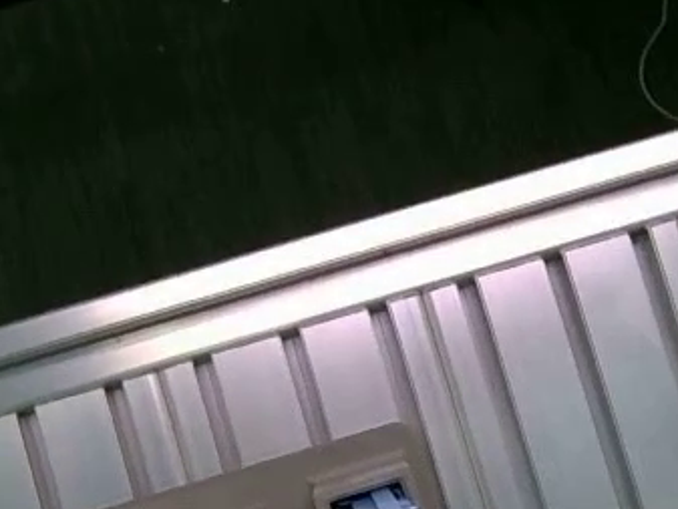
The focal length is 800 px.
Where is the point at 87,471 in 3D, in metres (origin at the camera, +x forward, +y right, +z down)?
(0.333, -0.108, 0.093)

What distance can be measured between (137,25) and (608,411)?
105.1 cm

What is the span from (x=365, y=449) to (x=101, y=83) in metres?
0.999

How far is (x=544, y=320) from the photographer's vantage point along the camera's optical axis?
0.345 meters

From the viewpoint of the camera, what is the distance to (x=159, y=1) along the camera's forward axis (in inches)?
48.17

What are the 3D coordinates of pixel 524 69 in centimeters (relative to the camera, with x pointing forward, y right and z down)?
(120.7, 27.3, -27.0)

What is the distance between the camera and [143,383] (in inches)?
13.36

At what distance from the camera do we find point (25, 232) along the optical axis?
3.798ft

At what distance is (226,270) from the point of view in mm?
347

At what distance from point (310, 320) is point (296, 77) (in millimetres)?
906

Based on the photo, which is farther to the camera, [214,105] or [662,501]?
[214,105]

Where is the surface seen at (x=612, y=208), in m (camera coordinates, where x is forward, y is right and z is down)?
(0.354, 0.120, -0.020)

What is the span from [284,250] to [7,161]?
3.138ft

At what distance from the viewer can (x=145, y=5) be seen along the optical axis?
1222 millimetres

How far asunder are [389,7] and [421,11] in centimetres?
4.8

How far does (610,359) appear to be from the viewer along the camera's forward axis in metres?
0.343

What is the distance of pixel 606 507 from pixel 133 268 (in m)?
0.917

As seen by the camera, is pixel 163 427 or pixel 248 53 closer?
pixel 163 427

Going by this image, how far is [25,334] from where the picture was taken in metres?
0.342

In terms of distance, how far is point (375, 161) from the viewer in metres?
1.179
